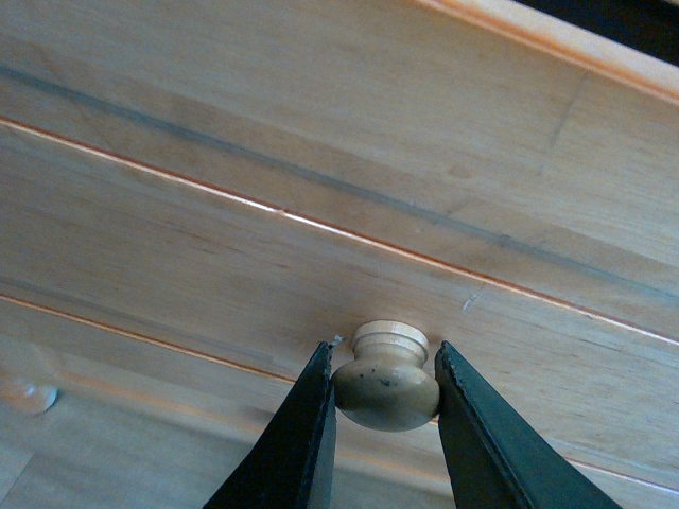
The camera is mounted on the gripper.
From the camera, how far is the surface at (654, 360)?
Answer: 9.5 centimeters
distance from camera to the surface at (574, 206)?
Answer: 6.8 centimeters
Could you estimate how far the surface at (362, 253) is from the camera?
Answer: 8.3 centimeters
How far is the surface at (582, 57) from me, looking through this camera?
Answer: 5.5 centimeters
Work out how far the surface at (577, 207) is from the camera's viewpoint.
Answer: 6.8 centimeters
